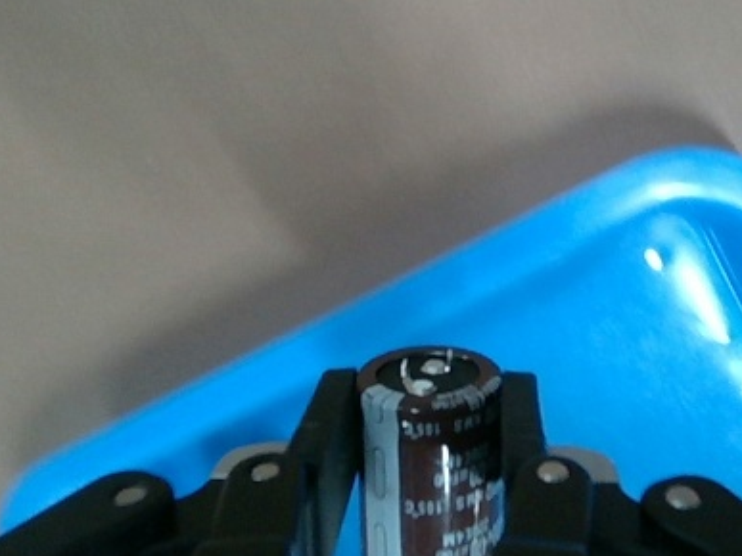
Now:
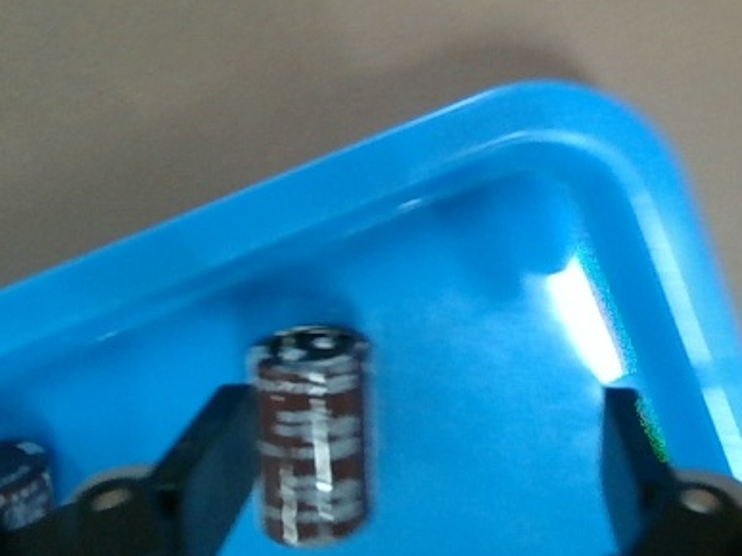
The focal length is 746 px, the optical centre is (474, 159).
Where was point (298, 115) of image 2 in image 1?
[463, 181]
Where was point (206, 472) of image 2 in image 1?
on the gripper
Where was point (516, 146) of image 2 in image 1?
[658, 202]
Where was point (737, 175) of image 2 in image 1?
out of view
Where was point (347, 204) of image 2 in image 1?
[521, 263]
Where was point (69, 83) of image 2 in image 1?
[278, 173]
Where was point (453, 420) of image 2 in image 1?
[616, 425]
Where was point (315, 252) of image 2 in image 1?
[488, 293]
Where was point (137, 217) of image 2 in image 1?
[340, 276]
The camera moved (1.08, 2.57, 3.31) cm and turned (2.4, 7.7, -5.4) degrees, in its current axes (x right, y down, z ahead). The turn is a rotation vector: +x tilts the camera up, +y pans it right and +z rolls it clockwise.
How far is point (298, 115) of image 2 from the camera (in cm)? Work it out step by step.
In image 1: (463, 181)
Lens distortion: small
Without the rotation = (463, 181) rotated by (-2.4, -7.7, 5.4) degrees = (358, 207)
Shift in y = 207 - 115 = 92 px
Pixels from centre = 207 - 159 = 48 px
Depth = (focal length × move down - pixels from centre × move ahead) / shift = (746 × 2.57 - 48 × 3.31) / 92 = (1917.22 - 158.88) / 92 = 1758.34 / 92 = 19.1 cm
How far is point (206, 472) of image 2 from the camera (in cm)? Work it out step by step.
In image 1: it moves with the camera, so can't triangulate
Depth by eye ≈ 12.5 cm
